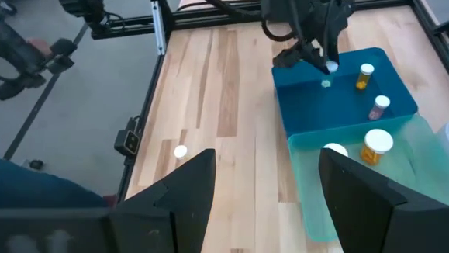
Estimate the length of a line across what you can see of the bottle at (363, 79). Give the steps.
Real span ≈ 6.4 cm
Edges: (361, 89), (368, 63)
Span in the image = √((368 - 361)² + (89 - 63)²) = 27 px
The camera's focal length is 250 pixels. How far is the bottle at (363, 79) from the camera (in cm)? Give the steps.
Depth = focal length × real span / span in the image = 250 × 6.4 / 27 = 59.3 cm
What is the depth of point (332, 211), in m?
0.091
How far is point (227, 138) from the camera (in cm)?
57.1
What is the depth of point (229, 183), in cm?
51.0
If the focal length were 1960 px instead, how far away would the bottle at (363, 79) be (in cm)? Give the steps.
Depth = focal length × real span / span in the image = 1960 × 6.4 / 27 = 464.6 cm
